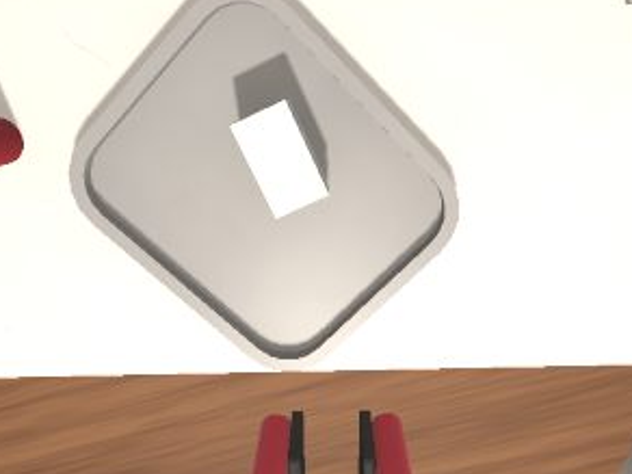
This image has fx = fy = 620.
### If you measured straight from the block at pixel (282, 156) to the tray at pixel (213, 206) with a ruler, what would you get?
(A) 6 cm
(B) 16 cm
(C) 4 cm
(D) 10 cm
A

### What's the as-the-crow-flies distance from the point at (165, 172) to the point at (607, 472)?
(A) 67 cm
(B) 32 cm
B

### what depth is the block at pixel (282, 156) at
(A) 47 cm
(B) 29 cm
(C) 17 cm
(D) 76 cm
B

### I need to know: is the tray at pixel (213, 206) over 15 cm from the camera?
(A) Yes
(B) No
A

### camera to the point at (395, 262) distance pls
(A) 33 cm
(B) 22 cm
(C) 49 cm
(D) 15 cm
A

### what is distance of the point at (120, 317) to the camera
(A) 68 cm
(B) 34 cm
B

